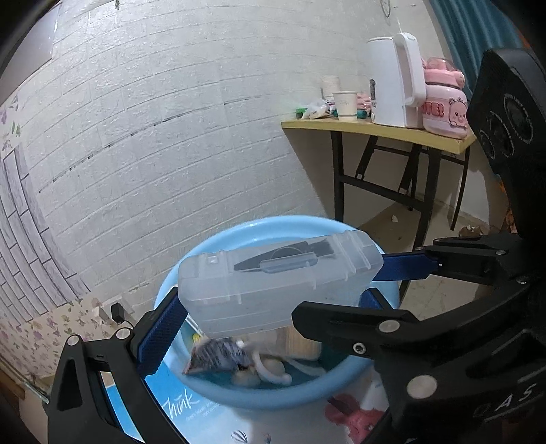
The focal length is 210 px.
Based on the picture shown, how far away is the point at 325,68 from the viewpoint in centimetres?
66.9

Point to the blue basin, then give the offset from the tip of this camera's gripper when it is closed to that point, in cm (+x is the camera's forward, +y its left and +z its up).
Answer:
(345, 382), offset (-2.6, -4.7, -6.7)

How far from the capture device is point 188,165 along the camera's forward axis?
585 mm

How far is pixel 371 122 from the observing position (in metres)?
0.430

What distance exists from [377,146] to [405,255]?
0.697m

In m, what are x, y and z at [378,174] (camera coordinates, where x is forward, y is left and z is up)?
(1.057, -0.591, 0.306)

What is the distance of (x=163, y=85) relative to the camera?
1.432ft

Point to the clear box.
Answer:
(273, 283)

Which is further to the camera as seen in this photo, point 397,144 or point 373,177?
point 373,177

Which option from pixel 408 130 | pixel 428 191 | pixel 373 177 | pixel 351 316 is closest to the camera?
pixel 351 316

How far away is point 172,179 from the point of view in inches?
22.55

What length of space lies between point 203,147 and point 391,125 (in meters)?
0.523

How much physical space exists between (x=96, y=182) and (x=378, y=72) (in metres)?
0.786

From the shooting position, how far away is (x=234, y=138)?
625 mm

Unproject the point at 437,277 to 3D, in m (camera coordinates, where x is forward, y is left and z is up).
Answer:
(0.823, -0.848, -0.255)

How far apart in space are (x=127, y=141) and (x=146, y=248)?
34.6 centimetres

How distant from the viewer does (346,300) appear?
11.2cm

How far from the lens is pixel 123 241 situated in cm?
54.6

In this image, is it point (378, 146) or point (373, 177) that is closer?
point (378, 146)
